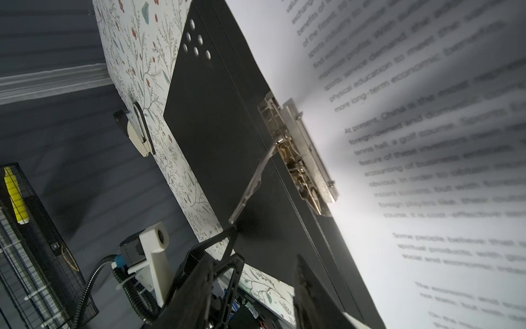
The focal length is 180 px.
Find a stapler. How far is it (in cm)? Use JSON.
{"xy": [130, 120], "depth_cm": 47.6}
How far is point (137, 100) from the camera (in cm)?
46.1
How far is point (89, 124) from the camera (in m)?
0.60
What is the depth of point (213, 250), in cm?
52.6
